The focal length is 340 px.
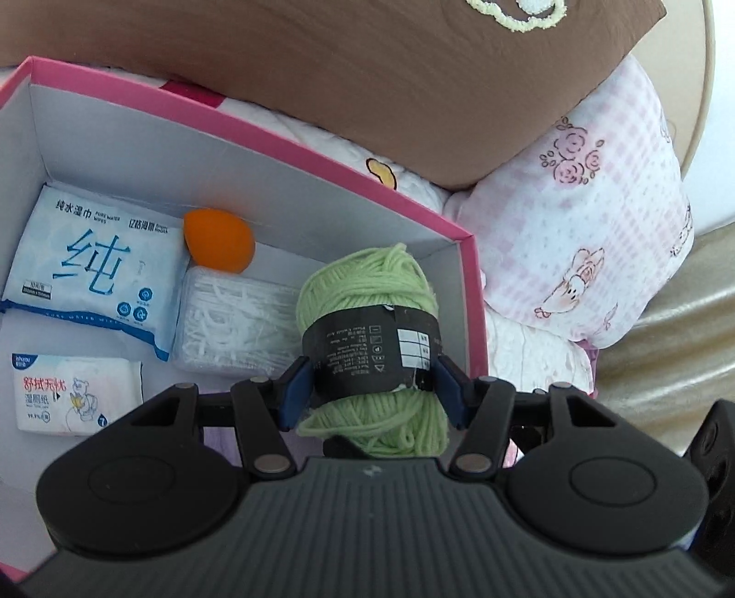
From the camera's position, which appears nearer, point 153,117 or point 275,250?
point 153,117

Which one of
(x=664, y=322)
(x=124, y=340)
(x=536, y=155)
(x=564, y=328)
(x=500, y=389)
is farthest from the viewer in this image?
(x=664, y=322)

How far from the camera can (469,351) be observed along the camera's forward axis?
204 mm

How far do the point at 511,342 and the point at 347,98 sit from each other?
349mm

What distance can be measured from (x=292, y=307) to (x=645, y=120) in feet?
1.471

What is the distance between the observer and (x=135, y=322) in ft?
0.490

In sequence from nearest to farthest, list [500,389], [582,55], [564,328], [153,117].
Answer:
[500,389], [153,117], [582,55], [564,328]

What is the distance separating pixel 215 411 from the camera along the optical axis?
0.088 metres

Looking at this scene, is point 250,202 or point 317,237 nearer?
point 250,202

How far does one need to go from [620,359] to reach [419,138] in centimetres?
93.6

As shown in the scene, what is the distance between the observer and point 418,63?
224 mm

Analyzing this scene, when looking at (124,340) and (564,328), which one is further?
(564,328)

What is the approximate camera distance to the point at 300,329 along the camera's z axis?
0.521 feet

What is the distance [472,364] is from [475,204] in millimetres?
216

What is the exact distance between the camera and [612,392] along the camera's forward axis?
2.517 feet

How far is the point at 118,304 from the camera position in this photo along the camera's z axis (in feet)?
0.474

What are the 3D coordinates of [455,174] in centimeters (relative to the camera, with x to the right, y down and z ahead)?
(9.3, -12.1, 35.7)

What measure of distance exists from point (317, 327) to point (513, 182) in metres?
0.297

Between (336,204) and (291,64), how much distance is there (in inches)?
4.85

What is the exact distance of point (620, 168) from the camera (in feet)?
1.060

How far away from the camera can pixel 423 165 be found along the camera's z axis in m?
0.346

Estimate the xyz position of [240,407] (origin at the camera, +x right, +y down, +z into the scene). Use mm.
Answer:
(-35, 33, 82)

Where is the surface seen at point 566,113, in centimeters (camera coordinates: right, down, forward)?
(20.8, -18.2, 29.0)
